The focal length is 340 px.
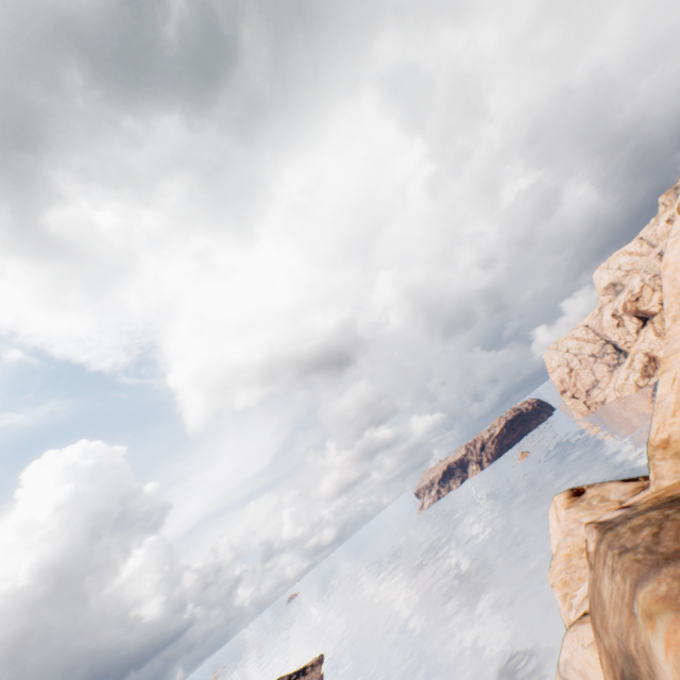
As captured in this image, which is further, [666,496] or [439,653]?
[439,653]

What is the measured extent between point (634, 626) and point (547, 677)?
52.4 metres

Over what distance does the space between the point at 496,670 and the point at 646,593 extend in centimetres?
5994

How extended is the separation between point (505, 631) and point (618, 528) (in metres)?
64.0

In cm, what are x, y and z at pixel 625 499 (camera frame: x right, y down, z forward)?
(1441, 808, 1717)

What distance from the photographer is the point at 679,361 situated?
1130 cm

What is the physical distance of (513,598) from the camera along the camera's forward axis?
57781 mm

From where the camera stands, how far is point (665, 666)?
4250 mm

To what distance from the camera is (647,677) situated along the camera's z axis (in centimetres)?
464

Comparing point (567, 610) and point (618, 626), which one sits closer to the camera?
point (618, 626)

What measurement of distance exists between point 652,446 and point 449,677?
206 feet

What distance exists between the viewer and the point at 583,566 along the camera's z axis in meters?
15.3

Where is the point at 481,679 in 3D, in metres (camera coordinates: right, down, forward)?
(19.33, 46.27, 46.34)

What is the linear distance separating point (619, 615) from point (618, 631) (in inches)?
8.7

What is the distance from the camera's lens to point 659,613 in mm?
4637

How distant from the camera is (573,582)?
593 inches

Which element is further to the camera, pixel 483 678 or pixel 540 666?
pixel 483 678

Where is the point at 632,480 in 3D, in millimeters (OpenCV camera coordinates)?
(17878, 8598, 20766)

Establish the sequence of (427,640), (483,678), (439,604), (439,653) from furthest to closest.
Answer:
1. (439,604)
2. (427,640)
3. (439,653)
4. (483,678)

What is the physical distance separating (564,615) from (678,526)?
13279 mm

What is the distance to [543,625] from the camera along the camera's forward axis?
4706cm

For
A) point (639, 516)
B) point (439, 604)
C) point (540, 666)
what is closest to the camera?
point (639, 516)

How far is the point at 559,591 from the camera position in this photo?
1552 cm
